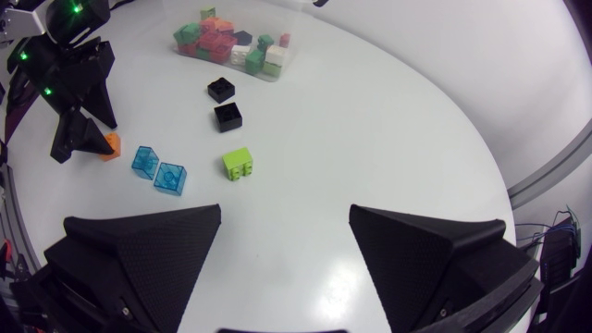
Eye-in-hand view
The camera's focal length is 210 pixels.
1. How far away does point (210, 258) sit from the point where this was shot? Measure in centimeters.
20.2 centimetres
2. Which object lies further away from the lens, point (228, 237) or point (420, 84)?
Point (420, 84)
3. Okay, point (196, 290) versus point (315, 242): which one's closer to the camera?
Point (196, 290)
4. Estimate the distance between the camera and point (217, 14). Measure in centimeters.
25.1 centimetres
